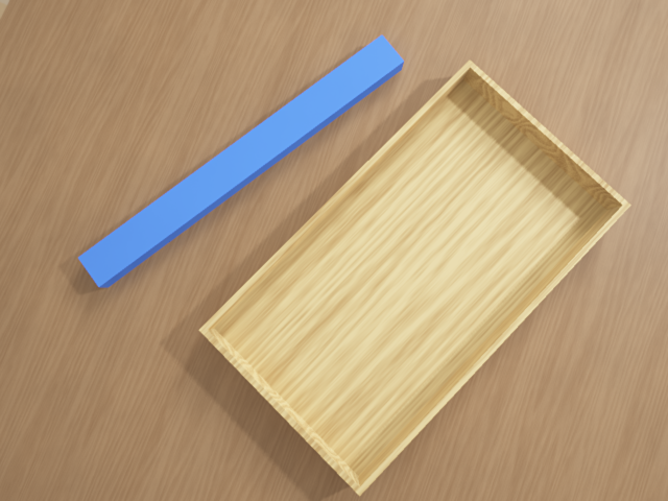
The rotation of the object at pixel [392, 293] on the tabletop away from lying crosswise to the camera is 45 deg.
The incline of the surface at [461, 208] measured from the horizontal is 0 deg.
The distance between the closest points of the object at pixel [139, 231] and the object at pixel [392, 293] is 30 millimetres.
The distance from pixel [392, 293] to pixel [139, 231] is 159 millimetres.
